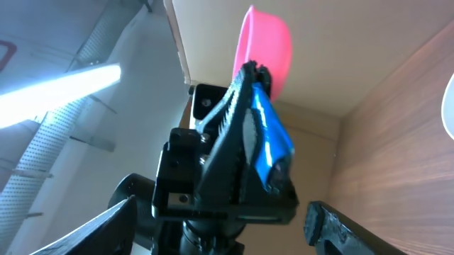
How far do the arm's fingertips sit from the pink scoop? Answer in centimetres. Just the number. 9.8
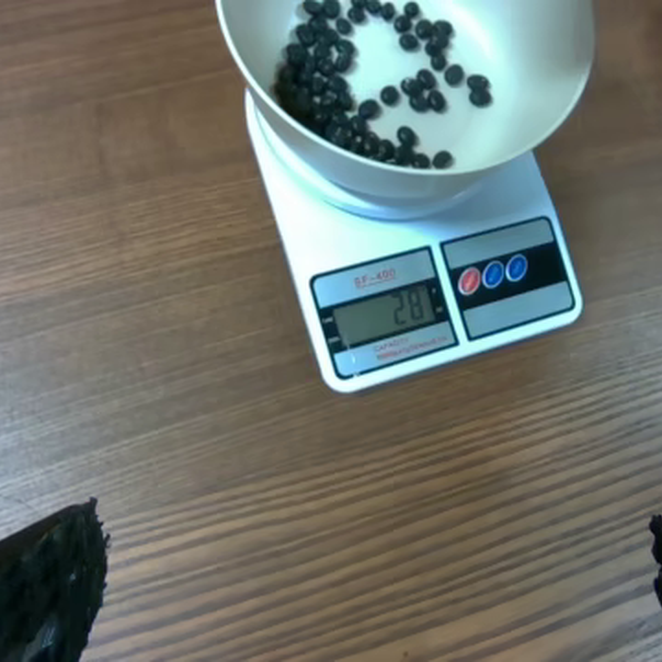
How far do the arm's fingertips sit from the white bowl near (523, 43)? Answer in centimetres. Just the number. 29.0
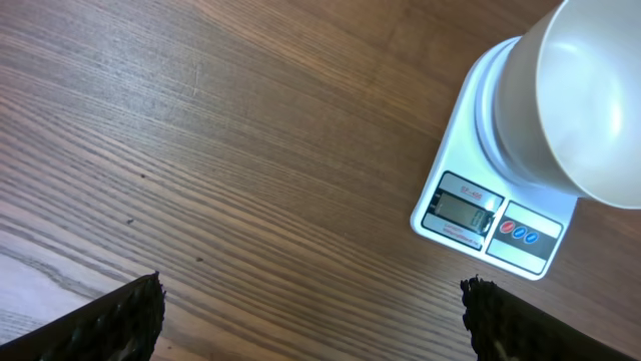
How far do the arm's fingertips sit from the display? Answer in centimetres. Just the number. 23.2
